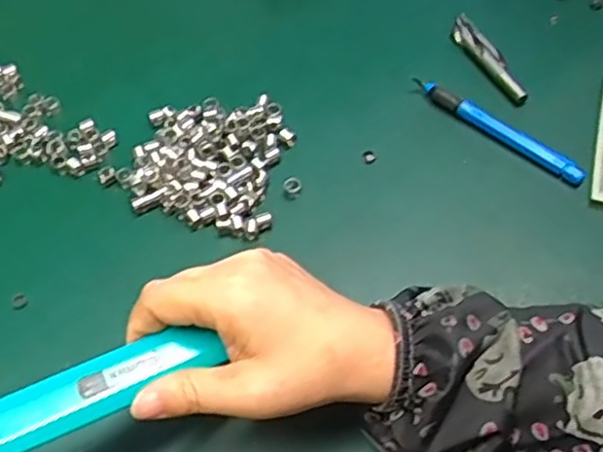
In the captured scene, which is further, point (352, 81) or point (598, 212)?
point (352, 81)

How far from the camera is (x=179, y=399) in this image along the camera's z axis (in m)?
0.30

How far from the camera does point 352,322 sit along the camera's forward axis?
31.3cm

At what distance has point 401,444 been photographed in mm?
317

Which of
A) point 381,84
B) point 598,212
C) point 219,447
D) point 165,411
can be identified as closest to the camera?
point 165,411

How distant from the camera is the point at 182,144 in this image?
456mm

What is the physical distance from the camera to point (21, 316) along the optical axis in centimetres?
40.5

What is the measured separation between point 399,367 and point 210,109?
23.6 centimetres

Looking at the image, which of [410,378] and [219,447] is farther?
[219,447]

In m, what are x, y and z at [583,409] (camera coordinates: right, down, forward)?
(0.120, 0.078, 0.302)

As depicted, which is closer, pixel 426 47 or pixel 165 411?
pixel 165 411

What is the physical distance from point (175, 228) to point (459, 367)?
204mm

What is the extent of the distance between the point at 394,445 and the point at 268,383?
71mm

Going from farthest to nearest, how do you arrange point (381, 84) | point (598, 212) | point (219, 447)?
point (381, 84) > point (598, 212) > point (219, 447)

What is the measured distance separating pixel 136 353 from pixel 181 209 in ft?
0.45

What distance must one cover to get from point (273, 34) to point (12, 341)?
287 millimetres

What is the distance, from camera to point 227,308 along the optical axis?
0.30m

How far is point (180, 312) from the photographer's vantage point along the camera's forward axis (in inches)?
11.93

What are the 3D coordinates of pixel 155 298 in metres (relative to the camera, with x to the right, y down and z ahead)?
(-0.063, 0.032, 0.307)

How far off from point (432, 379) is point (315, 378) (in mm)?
50

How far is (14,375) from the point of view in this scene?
38.5 cm

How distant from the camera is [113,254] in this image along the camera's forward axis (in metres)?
0.42

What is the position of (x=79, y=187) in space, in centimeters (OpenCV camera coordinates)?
(-14.2, -2.5, 45.3)
